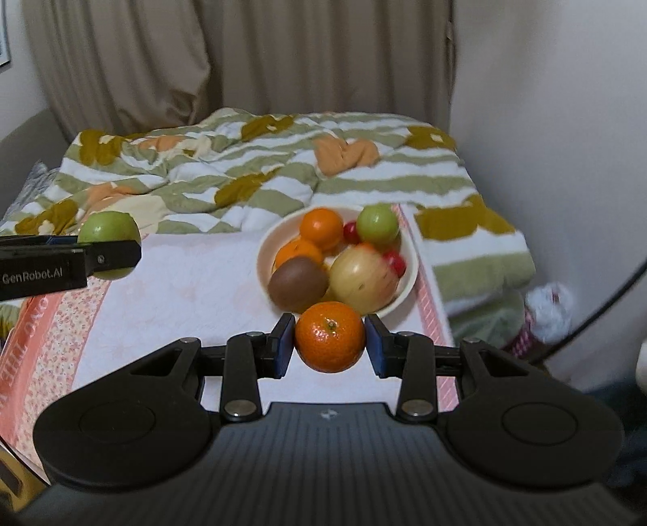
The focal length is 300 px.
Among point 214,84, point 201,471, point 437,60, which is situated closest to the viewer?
point 201,471

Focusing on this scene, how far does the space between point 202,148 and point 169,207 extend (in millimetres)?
378

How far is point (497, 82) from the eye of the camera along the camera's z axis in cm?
79.9

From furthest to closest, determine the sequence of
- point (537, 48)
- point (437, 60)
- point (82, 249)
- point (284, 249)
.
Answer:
point (437, 60) → point (537, 48) → point (284, 249) → point (82, 249)

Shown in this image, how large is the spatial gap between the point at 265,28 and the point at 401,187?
98.8 cm

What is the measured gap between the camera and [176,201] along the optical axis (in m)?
0.82

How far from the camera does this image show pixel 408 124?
45.60 inches

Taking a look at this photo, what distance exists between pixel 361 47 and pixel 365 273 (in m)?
1.29

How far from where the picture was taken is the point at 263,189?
0.78 metres

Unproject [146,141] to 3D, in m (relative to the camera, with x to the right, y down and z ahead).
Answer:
(-0.733, -0.438, 1.011)

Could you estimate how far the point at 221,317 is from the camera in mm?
350

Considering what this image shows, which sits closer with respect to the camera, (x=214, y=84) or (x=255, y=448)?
(x=255, y=448)

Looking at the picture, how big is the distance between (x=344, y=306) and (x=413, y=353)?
0.05 metres

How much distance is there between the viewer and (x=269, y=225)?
0.71 m

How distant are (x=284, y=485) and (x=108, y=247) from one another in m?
0.17

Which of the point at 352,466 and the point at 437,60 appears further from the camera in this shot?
the point at 437,60

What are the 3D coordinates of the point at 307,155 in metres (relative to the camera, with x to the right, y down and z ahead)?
(-0.059, -0.285, 0.890)

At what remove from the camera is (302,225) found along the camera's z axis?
40.1 centimetres

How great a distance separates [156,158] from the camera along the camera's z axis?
99.8 centimetres

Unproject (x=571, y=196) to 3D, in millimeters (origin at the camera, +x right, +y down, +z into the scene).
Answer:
(617, -135, 570)

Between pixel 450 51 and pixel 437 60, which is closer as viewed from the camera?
pixel 450 51

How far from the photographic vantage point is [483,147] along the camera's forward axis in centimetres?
100.2

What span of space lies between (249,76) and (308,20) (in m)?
0.39
